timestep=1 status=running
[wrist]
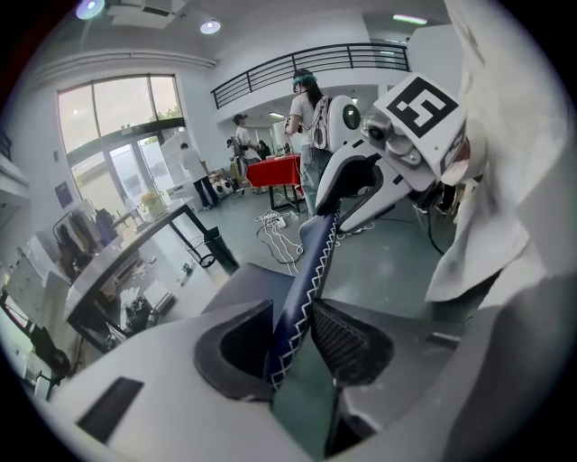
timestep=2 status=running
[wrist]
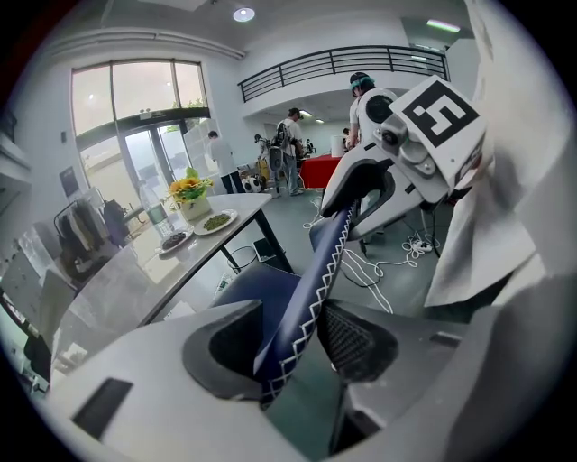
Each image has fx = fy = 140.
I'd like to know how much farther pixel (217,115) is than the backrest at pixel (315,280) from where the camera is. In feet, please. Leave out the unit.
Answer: 9.4
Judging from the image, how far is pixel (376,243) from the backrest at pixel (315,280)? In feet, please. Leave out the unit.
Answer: 4.7
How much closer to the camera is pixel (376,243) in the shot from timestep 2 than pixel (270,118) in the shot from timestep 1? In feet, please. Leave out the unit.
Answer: 13.1
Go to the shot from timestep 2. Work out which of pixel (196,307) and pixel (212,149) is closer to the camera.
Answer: pixel (196,307)
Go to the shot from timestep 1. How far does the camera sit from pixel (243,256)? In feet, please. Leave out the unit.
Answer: 4.6
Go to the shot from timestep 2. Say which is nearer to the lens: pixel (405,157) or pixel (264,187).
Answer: pixel (405,157)
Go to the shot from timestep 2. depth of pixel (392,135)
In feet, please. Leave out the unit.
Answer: 0.3
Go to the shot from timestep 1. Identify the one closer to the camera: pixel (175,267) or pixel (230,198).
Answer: pixel (175,267)
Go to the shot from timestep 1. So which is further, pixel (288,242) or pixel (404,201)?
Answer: pixel (404,201)
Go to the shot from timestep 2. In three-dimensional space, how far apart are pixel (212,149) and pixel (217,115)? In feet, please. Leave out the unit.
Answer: 7.8
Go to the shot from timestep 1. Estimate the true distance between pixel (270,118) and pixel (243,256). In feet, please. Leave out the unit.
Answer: 22.3
